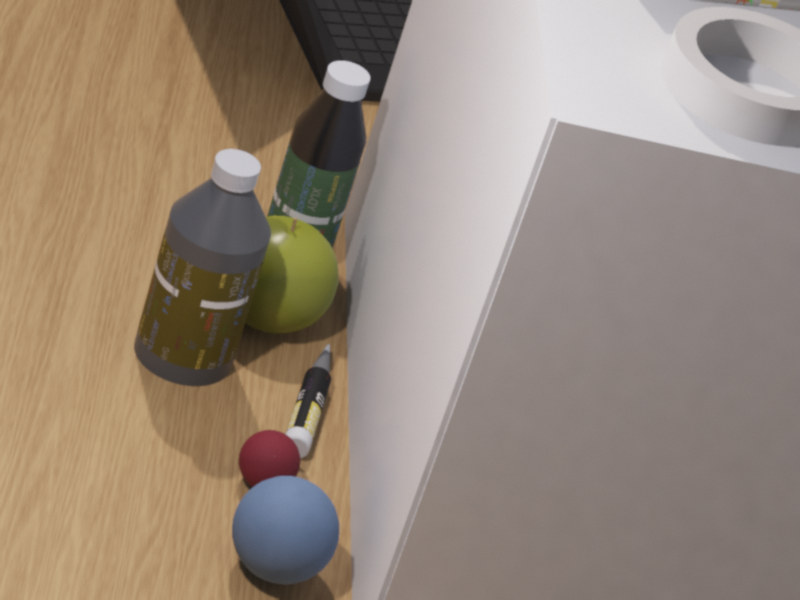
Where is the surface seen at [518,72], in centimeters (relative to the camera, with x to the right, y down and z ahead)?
(6.7, -12.8, 164.5)

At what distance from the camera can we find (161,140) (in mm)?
2172

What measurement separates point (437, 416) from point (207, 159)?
1.805ft

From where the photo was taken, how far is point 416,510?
1695 millimetres

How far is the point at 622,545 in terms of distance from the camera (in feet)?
5.623

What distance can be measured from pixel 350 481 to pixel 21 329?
0.244 metres

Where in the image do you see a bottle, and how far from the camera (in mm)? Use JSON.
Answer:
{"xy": [324, 153], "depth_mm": 2012}

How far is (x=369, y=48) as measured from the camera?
2335 millimetres

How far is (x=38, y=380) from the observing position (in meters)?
1.907

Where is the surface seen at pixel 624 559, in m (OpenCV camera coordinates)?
(0.132, 0.153, 1.720)

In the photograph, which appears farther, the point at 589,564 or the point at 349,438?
the point at 349,438

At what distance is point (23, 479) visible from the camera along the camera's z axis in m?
1.825

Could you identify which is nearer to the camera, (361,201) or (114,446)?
(114,446)

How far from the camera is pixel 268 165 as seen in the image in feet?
7.167

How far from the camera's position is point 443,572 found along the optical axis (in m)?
1.723

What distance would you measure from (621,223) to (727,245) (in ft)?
0.199

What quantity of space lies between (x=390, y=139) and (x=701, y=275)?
1.546ft

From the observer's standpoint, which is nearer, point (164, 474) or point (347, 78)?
point (164, 474)
